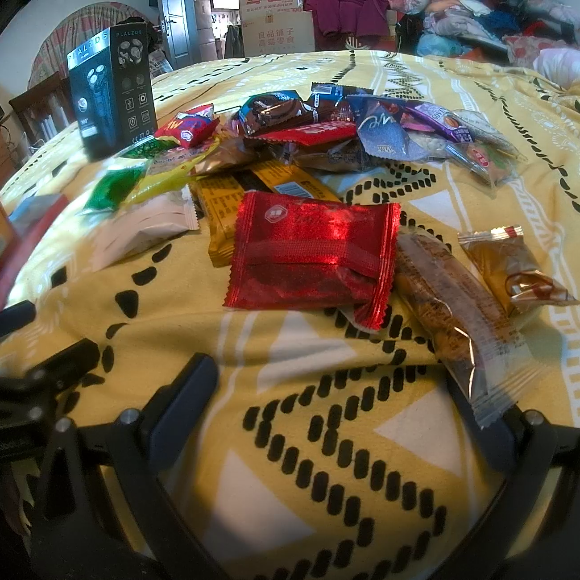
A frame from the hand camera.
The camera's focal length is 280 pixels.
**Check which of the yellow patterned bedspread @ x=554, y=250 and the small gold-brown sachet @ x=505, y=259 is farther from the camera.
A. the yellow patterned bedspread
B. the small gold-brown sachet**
A

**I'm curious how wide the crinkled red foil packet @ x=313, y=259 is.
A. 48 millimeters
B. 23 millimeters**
A

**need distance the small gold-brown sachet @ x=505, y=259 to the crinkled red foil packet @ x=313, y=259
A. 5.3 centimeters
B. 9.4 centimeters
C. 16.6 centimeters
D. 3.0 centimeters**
B

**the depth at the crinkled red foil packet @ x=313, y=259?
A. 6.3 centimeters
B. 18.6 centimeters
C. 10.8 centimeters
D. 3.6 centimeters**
C

